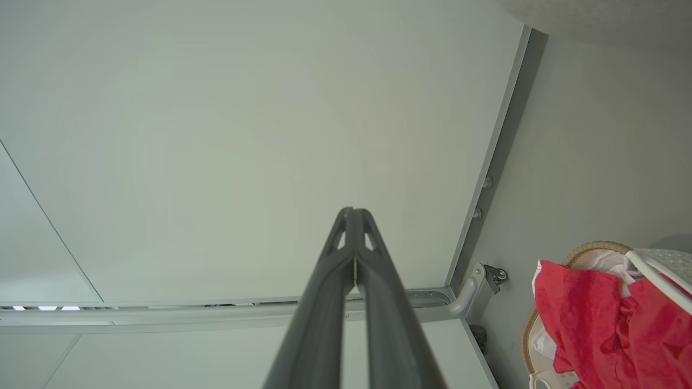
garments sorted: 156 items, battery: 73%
Q: Work out how far the spot at pixel (133, 323) is from the camera's viewpoint. A rough figure will do. Tell me briefly.
A: Close to 740 millimeters.
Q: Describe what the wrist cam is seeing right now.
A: The view is mostly large pale panels with metal-coloured trim running along their edges. A gray gripper reaches in from the bottom, and at the lower right there's bright red fabric in a round container with a woven-looking rim. A grayish surface fills the rest of the right side.
Q: What's the camera depth reading for the spot at pixel (148, 334)? A rough figure will do. Answer in a sentence.
A: The spot at pixel (148, 334) sits about 720 millimeters away.
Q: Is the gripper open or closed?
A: The gripper is closed, with its fingertips together.
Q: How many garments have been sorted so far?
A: 156 garments have been sorted so far.
Q: What depth would a depth sensor at the camera report for the point at (610, 317)? A rough figure will do. Answer in a sentence.
A: I'd say 326 millimeters.
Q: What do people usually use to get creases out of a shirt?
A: An iron or a steamer
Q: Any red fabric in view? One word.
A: Yes
